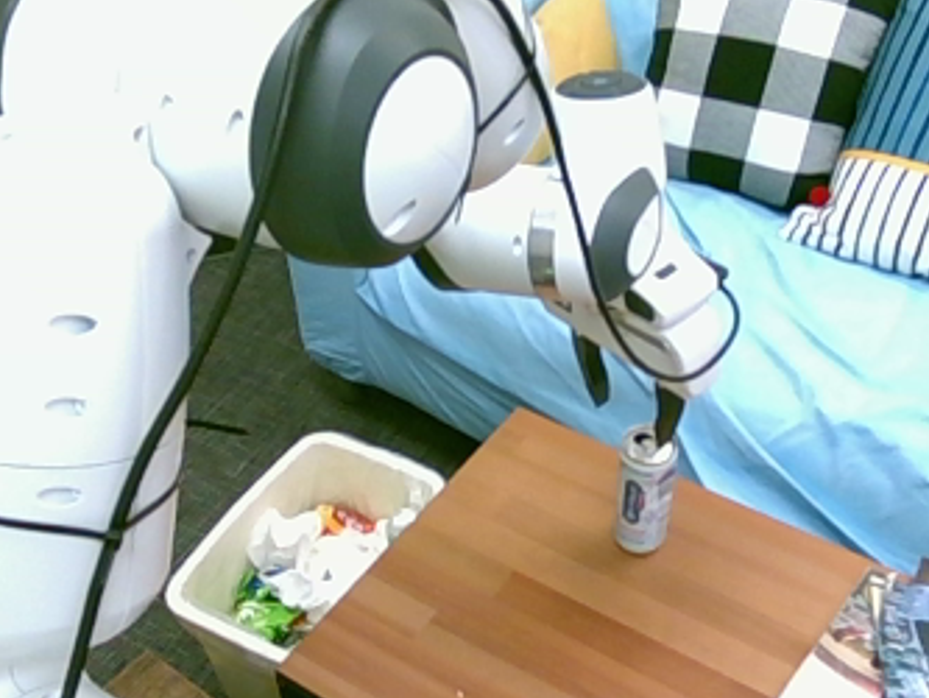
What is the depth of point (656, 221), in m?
0.815
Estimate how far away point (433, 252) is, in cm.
81.4
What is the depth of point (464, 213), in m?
0.800
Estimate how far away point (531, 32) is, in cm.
56.3
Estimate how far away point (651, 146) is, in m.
0.823
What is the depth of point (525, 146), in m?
0.597
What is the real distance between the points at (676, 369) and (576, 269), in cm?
17.9
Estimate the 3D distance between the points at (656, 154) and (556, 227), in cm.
12.0
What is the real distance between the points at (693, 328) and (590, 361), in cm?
17.5
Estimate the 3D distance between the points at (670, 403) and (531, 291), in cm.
22.1
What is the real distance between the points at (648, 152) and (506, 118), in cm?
28.6
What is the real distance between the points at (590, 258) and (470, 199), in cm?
10.1
